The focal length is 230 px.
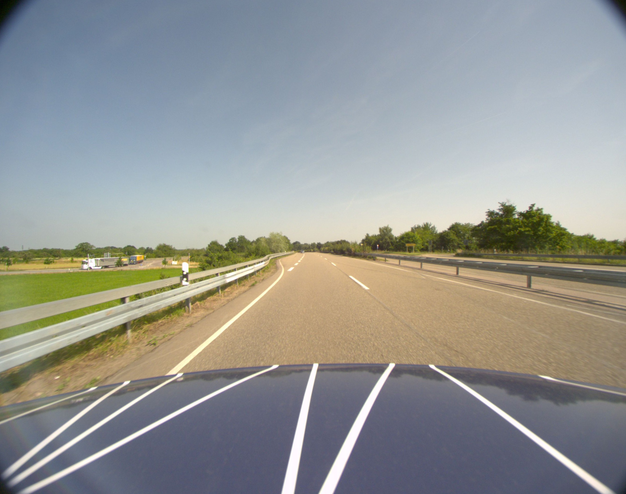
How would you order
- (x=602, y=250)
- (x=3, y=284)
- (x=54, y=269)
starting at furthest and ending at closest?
1. (x=54, y=269)
2. (x=3, y=284)
3. (x=602, y=250)

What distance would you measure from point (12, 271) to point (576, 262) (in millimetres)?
124244

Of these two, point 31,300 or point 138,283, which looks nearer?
point 31,300

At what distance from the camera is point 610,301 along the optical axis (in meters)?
7.09

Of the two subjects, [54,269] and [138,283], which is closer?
[138,283]

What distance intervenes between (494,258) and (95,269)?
4237 inches

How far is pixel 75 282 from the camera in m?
51.8

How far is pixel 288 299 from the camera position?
7.50m

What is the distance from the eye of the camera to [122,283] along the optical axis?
48.8 m

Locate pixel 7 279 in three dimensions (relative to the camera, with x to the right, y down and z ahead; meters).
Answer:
(-75.43, 8.17, 56.78)

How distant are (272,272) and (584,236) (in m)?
75.6

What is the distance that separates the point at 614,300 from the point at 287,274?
45.1ft

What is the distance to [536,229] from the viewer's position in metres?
29.4

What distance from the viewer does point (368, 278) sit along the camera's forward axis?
38.8 ft

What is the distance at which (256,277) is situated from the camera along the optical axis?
45.8 feet

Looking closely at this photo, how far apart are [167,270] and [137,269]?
10.4 m

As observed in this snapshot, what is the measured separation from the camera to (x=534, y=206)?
99.7 ft

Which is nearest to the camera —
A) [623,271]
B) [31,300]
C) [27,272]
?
[623,271]

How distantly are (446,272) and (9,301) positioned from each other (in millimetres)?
54565

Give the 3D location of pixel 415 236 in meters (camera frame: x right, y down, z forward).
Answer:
(26.54, -2.71, 57.93)

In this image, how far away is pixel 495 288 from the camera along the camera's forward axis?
27.4 feet

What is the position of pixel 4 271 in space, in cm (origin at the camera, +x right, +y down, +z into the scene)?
(-9246, 753, 6889)
